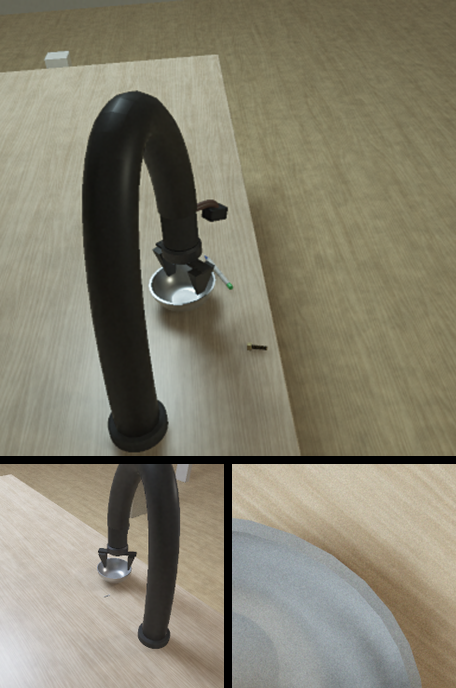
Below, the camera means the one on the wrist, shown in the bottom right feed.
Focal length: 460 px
What's the depth of the spot at (368, 685) in this frame? (in mm) Digits only.
149
So how far is the spot at (368, 685) from the spot at (404, 550)? (in mm) Digits only.
48
What is the depth value of the spot at (235, 517)? (in mm) Digits only.
150
So which is further, the spot at (356, 635) or the spot at (429, 671)?
spot at (429, 671)
